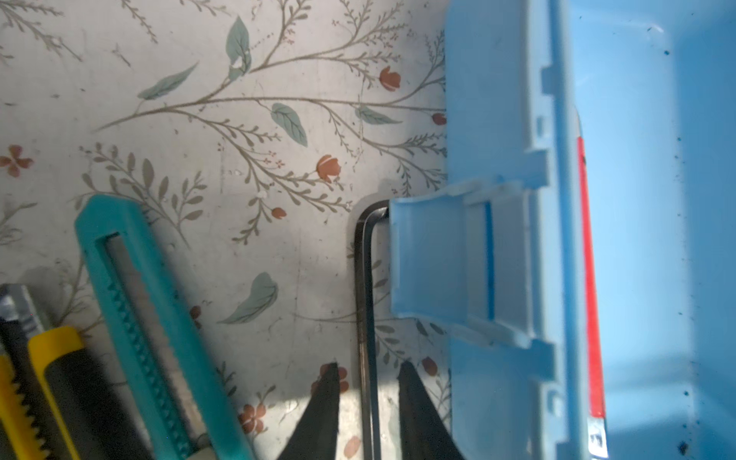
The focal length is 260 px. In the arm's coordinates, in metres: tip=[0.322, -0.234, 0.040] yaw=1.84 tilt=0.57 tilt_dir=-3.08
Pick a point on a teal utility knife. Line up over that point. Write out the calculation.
Teal utility knife: at (111, 216)
Spot straight below the gripper: (358, 353)
Error right in the picture ≈ -0.101 m
Error up in the picture ≈ 0.057 m
Picture right, in the arm's axes = (cos(yaw), sin(yaw)) = (cos(1.84), sin(1.84)) = (-0.266, 0.964)
Picture up, in the arm's axes = (-sin(yaw), cos(yaw)) = (-0.964, -0.266)
Move = error right × picture right + error up × picture up = -0.101 × (-0.266, 0.964) + 0.057 × (-0.964, -0.266) = (-0.028, -0.113) m
New position = tip + move = (0.322, -0.234) + (-0.028, -0.113) = (0.294, -0.347) m
Length of the move = √((-0.028)² + (-0.113)²) = 0.116 m
Lined up to begin with (within 0.02 m)? 0.116 ≥ 0.02, so no
